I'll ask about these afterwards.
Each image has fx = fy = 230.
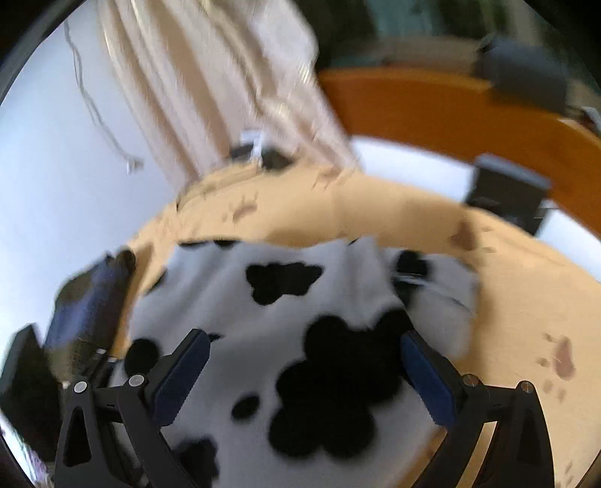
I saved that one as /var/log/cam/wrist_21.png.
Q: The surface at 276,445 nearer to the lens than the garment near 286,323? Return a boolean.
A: true
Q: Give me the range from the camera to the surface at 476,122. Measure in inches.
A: 7 in
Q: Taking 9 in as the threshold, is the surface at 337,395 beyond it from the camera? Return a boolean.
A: false
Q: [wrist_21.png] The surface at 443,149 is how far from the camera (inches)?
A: 9 in
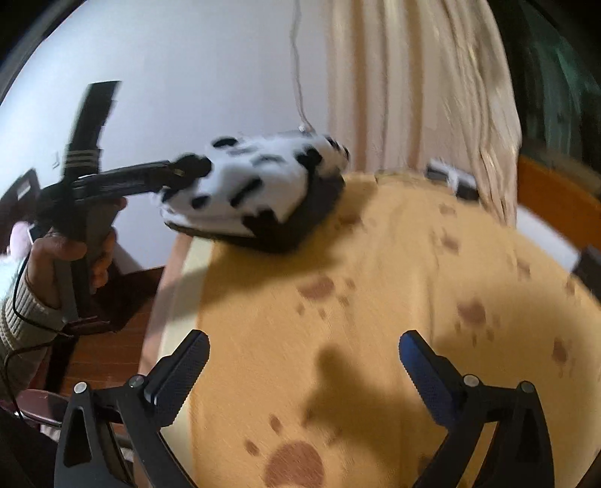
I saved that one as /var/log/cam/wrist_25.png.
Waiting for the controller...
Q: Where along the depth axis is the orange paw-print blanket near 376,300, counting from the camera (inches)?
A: 9 in
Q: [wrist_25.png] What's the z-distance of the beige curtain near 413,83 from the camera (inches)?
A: 19 in
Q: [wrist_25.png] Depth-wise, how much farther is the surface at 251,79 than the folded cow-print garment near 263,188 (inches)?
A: 22 in
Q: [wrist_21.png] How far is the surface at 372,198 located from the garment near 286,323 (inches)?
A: 9 in
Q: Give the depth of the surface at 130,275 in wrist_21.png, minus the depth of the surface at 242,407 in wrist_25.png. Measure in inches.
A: 7 in
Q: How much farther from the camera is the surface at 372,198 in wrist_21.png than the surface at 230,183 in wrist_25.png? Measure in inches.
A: 3 in
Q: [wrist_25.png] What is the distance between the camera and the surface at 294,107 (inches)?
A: 37 in
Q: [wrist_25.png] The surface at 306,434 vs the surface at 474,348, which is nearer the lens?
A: the surface at 306,434
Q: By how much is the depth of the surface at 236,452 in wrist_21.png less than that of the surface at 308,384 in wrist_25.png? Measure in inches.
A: 3 in
